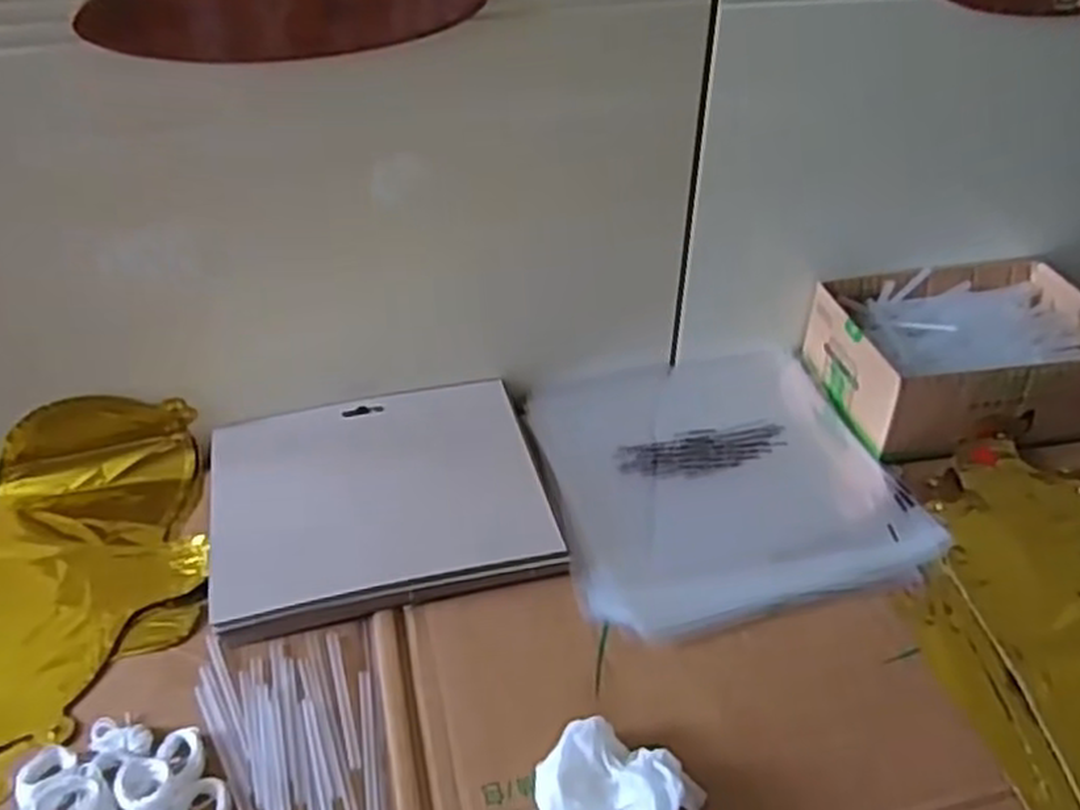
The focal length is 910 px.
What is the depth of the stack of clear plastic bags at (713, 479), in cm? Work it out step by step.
Opposite edges: (583, 606), (934, 518)
Physical size ≈ 23.3 cm
Size in pixels = √((934 - 583)² + (606 - 518)²) = 362 px
Depth = focal length · physical size / size in pixels = 910 · 23.3 / 362 = 58.6 cm
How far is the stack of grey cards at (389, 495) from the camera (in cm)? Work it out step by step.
Opposite edges: (209, 565), (546, 487)
Physical size ≈ 21.1 cm
Size in pixels = √((546 - 209)² + (565 - 487)²) = 346 px
Depth = focal length · physical size / size in pixels = 910 · 21.1 / 346 = 55.5 cm
